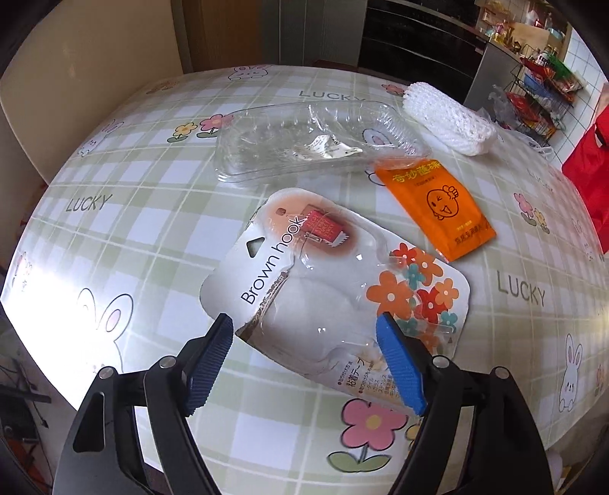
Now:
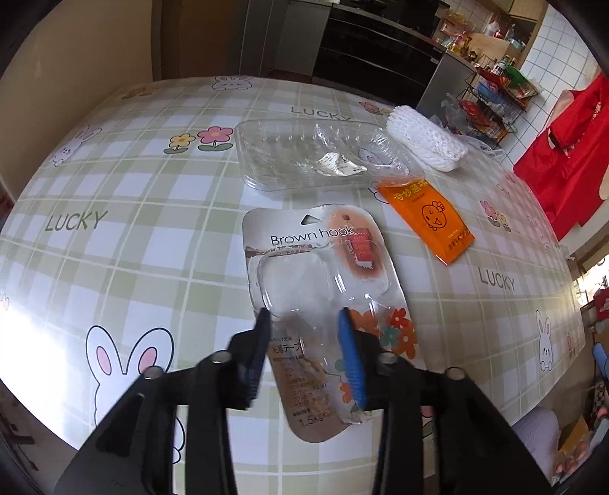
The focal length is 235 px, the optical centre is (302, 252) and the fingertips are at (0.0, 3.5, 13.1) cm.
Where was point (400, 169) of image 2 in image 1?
[403, 149]
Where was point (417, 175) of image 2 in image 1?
[423, 154]
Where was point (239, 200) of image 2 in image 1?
[217, 183]
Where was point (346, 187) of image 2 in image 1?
[335, 172]
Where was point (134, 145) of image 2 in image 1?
[145, 136]
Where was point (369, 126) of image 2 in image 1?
[374, 105]
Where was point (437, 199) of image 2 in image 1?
[449, 184]
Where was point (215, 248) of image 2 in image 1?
[183, 227]
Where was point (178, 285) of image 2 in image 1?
[147, 259]
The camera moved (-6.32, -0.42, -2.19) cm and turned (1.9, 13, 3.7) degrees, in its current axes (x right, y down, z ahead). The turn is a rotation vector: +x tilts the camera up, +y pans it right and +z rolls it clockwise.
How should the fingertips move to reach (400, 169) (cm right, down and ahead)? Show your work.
Match in image 1: (403, 149)
Lens distortion: large, but it mostly cancels out here
Without the rotation = (403, 149) rotated by (-1.9, -13, -3.7) degrees = (338, 160)
Parallax in x = 338 - 400 = -62 px
Pixels from centre = 338 - 302 = 36 px
Depth = (focal length * move right - pixels from centre * move ahead) / parallax = (235 * (-6.32) - 36 * (-2.19)) / (-62) = (-1485.2 - (-78.84)) / (-62) = -1406.36 / (-62) = 22.7 cm
Right of the camera: about 10.5 cm
Down from the camera: about -9.0 cm
Offset = (right, down, depth) - fingertips = (10.5, -9.0, 22.7) - (0.0, 3.5, 13.1) = (10.5, -12.5, 9.6) cm
Between the fingers? no
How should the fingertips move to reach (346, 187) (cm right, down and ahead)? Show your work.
Match in image 1: (335, 172)
Lens distortion: small
Without the rotation = (335, 172) rotated by (-1.9, -13, -3.7) degrees = (276, 181)
Parallax in x = 276 - 346 = -70 px
Pixels from centre = 276 - 302 = -26 px
Depth = (focal length * move right - pixels from centre * move ahead) / parallax = (235 * (-6.32) - (-26) * (-2.19)) / (-70) = (-1485.2 - 56.94) / (-70) = -1542.14 / (-70) = 22.0 cm
Right of the camera: about 4.3 cm
Down from the camera: about -6.4 cm
Offset = (right, down, depth) - fingertips = (4.3, -6.4, 22.0) - (0.0, 3.5, 13.1) = (4.3, -9.9, 8.9) cm
Between the fingers? no
